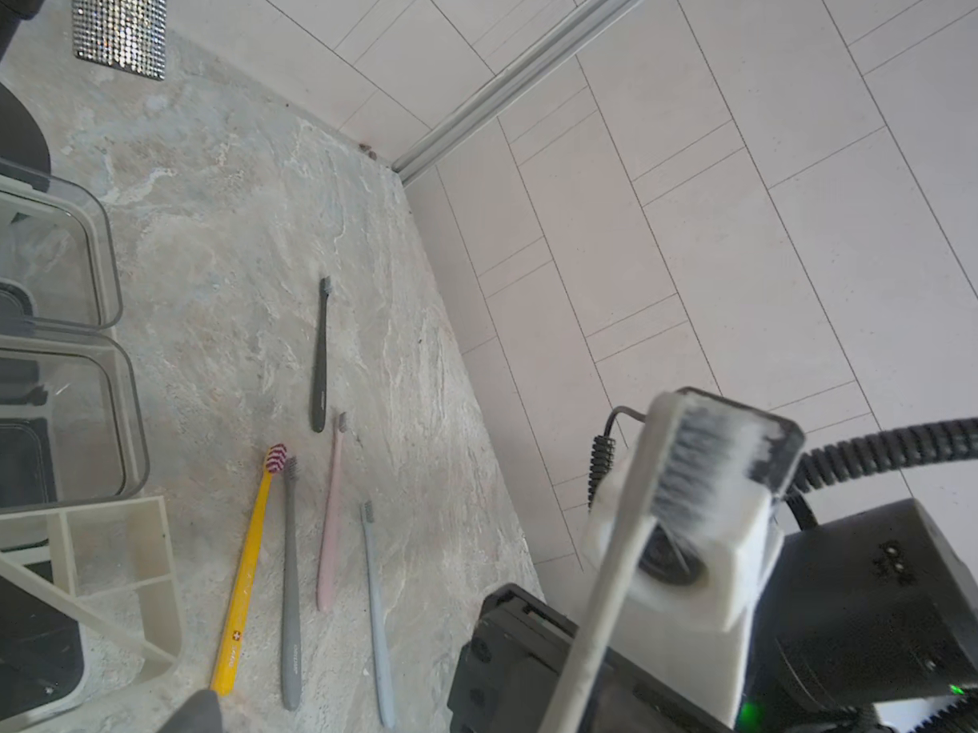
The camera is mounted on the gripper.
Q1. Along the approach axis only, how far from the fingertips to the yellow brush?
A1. 17.8cm

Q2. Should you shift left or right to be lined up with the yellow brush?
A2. left

